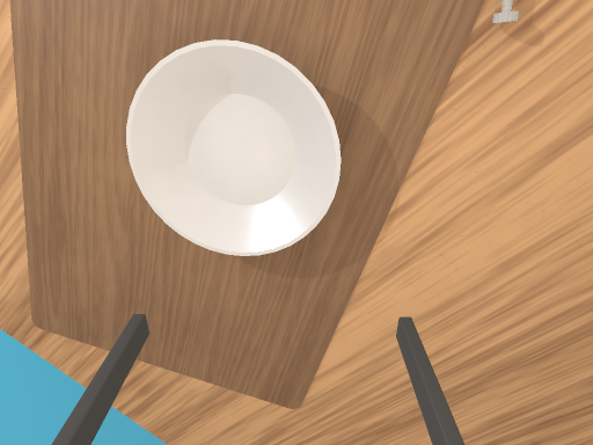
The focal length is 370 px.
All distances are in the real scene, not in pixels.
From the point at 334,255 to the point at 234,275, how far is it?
0.280 feet

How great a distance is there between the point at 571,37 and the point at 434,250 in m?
0.150

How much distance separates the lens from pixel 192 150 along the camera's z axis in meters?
0.258

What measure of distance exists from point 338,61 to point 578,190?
0.177m

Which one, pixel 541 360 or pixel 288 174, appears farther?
pixel 541 360

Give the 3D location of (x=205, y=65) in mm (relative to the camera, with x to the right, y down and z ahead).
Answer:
(-54, -94, 220)

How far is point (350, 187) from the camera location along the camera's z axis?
25.9 cm

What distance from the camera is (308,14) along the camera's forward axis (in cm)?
21.6

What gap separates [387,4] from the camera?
209 millimetres

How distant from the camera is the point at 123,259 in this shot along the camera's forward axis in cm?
31.4

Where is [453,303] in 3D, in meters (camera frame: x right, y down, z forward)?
(0.124, 0.064, 0.290)

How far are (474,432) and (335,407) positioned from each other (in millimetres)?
133

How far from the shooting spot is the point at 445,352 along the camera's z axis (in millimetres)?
313

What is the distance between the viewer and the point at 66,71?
25.0 cm

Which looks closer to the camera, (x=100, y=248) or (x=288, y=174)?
(x=288, y=174)

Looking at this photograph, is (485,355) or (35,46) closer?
(35,46)

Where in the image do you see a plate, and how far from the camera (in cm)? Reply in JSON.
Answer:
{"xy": [233, 147], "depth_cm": 25.4}

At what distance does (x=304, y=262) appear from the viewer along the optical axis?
29.1cm
